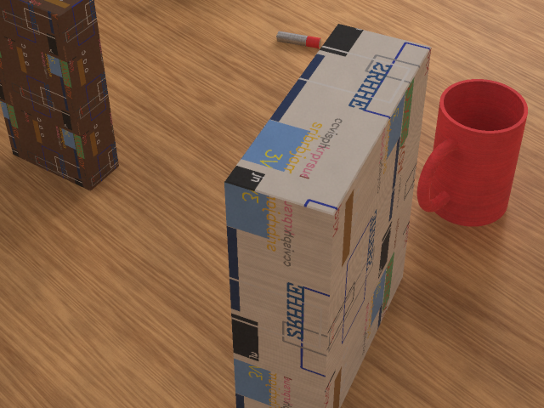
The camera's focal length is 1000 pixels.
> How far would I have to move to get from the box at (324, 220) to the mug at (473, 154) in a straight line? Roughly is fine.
My estimate is 11 inches.
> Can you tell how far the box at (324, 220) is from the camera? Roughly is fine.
Maybe 21 inches.
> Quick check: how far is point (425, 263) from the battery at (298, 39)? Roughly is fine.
Best guess: 12 inches.
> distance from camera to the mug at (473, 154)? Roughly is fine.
It's roughly 30 inches from the lens.
